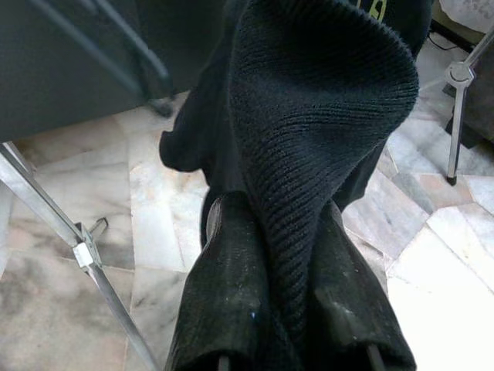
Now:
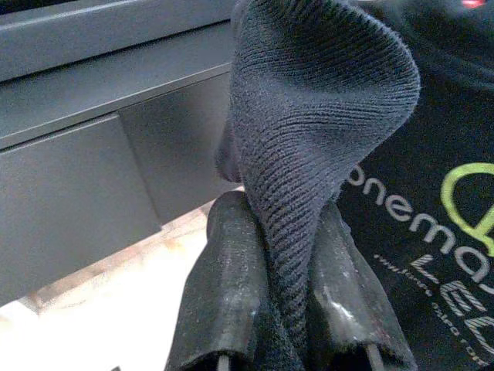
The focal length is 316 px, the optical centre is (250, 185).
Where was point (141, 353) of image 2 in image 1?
[127, 207]
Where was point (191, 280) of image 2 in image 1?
on the gripper
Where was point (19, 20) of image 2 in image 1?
out of view
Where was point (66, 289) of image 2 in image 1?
[60, 155]
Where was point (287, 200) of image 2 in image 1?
moved
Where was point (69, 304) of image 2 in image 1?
[63, 167]
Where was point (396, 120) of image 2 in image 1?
on the gripper
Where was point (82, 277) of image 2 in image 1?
[74, 148]
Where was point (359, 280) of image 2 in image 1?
on the gripper
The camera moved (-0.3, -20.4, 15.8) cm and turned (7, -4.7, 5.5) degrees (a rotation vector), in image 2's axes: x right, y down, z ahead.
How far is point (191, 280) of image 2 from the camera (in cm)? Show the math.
Same point in image 1: it moves with the camera, so can't triangulate
Depth by eye: about 6.1 cm
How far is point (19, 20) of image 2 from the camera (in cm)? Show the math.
Same point in image 1: out of view, so can't triangulate
Depth by eye: about 49.5 cm
